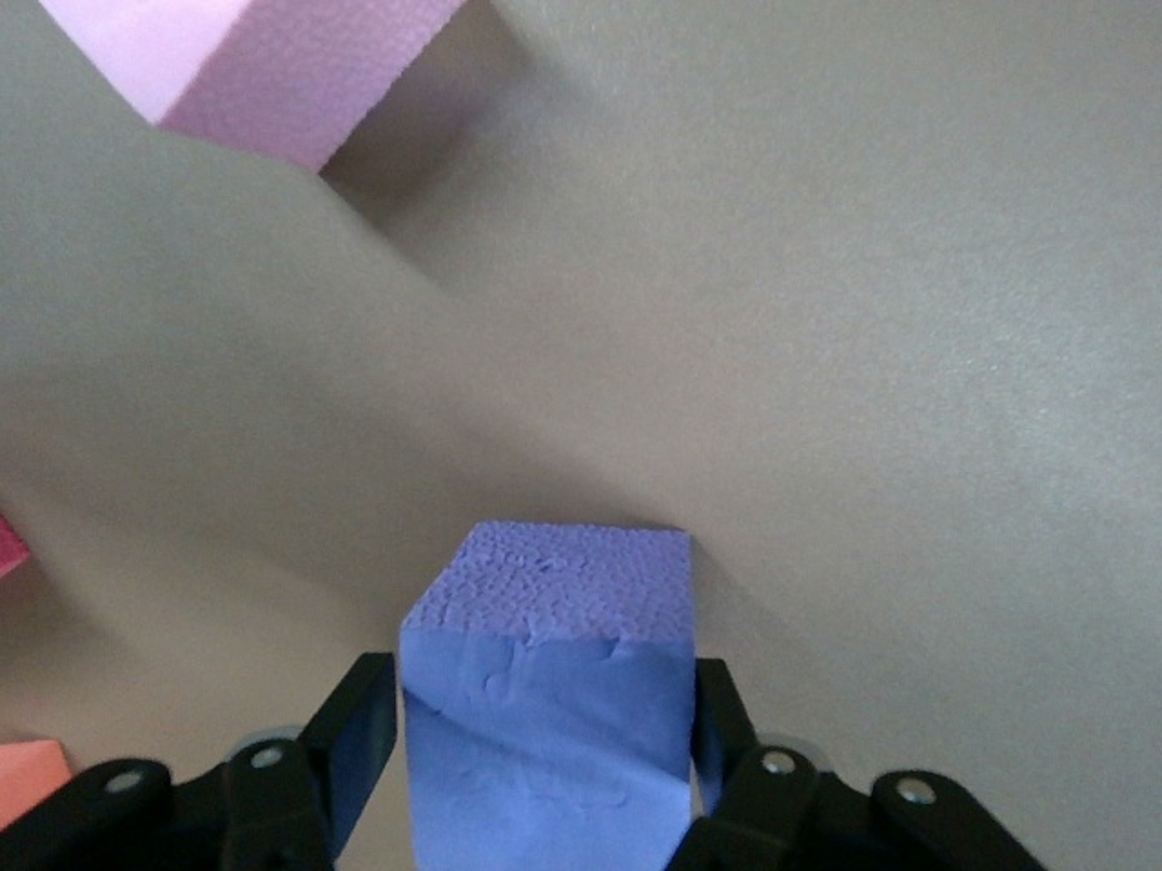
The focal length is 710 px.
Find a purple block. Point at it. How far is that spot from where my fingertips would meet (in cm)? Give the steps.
Where the fingertips would meet: at (542, 709), depth ≈ 16.4 cm
Purple block: at (547, 652), depth ≈ 13.2 cm
Forward = object depth − fingertip depth = 13.2 − 16.4 = -3.2 cm
Right of the fingertips ≈ 0.3 cm
Down from the fingertips ≈ -2.3 cm
Total distance = √(forward² + right² + down²) = √((-3.2)² + 0.3² + (-2.3)²) = 4.0 cm
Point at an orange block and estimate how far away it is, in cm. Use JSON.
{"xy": [33, 770], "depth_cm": 22.3}
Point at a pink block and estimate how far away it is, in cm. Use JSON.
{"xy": [267, 77], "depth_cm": 13.0}
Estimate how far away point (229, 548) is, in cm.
20.5
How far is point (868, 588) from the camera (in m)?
0.18
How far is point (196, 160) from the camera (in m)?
0.18
